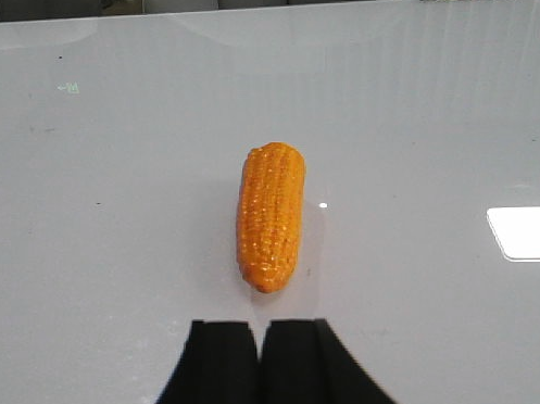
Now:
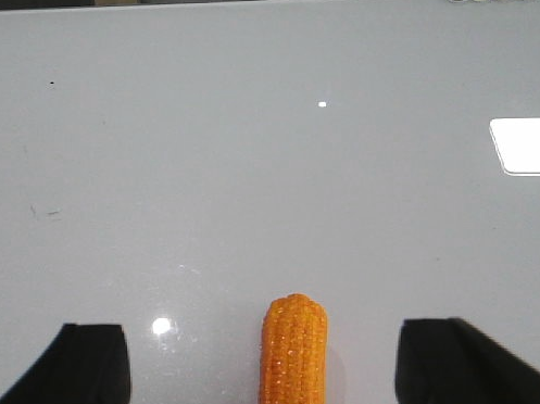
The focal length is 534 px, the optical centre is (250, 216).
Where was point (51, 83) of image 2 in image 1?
[59, 58]
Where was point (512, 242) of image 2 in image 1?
[484, 133]
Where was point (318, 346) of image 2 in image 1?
[295, 172]
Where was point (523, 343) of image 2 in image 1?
[498, 192]
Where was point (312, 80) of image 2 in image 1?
[297, 49]
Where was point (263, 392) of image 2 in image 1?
[241, 200]
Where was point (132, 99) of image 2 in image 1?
[131, 64]
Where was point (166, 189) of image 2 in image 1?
[158, 113]
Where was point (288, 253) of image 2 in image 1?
hidden
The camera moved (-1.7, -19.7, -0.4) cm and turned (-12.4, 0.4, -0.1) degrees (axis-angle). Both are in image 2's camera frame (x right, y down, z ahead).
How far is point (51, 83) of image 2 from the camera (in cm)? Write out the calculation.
Match in image 1: (59, 58)
Lens distortion: small
Corrected for the turn = (59, 58) rotated by (12.4, -0.4, 0.1) degrees = (37, -80)
Shift in y = -80 - 83 = -163 px
Pixels from centre = -80 - 216 = -296 px
Depth = (focal length * move down - pixels from centre * move ahead) / shift = (534 * (-19.7) - (-296) * (-0.4)) / (-163) = (-10519.8 - 118.4) / (-163) = -10638.2 / (-163) = 65.3 cm
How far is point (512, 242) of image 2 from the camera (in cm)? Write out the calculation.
Match in image 1: (484, 133)
Lens distortion: small
Corrected for the turn = (484, 133) rotated by (12.4, -0.4, 0.1) degrees = (494, 9)
Shift in y = 9 - 242 = -233 px
Pixels from centre = 9 - 216 = -207 px
Depth = (focal length * move down - pixels from centre * move ahead) / shift = (534 * (-19.7) - (-207) * (-0.4)) / (-233) = (-10519.8 - 82.8) / (-233) = -10602.6 / (-233) = 45.5 cm
